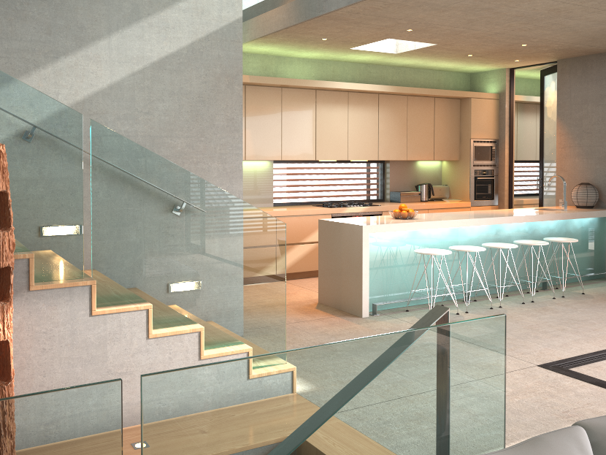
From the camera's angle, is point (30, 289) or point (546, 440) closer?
point (546, 440)

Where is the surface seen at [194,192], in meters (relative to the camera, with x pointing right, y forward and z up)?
(-0.67, 3.95, 0.22)

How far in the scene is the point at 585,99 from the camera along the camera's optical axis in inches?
343

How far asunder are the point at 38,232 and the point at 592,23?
19.2 feet

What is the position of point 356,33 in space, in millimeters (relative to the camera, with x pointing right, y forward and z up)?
(604, 7117, 2170)

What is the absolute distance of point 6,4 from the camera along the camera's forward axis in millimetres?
4475

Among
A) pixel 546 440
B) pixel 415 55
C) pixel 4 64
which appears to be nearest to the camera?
pixel 546 440

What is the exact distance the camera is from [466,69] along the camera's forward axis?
991 cm

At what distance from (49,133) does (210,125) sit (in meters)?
2.02

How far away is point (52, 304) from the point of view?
3495mm

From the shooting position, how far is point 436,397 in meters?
2.21

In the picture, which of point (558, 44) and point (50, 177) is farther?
point (558, 44)

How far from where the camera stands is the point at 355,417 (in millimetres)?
2039

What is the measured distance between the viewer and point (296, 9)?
6.55 meters

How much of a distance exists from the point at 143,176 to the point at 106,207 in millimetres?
279

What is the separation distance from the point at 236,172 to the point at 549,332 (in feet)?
10.2

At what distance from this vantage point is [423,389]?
2.17 m

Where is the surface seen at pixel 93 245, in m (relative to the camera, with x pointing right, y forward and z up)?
(-1.19, 3.66, -0.10)

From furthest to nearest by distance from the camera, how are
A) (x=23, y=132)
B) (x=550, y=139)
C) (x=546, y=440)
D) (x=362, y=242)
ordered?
(x=550, y=139)
(x=362, y=242)
(x=23, y=132)
(x=546, y=440)

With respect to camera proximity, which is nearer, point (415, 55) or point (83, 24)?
point (83, 24)

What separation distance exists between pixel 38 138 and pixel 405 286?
4.36 meters

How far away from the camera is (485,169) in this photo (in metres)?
9.95

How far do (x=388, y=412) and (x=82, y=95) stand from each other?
3692 mm
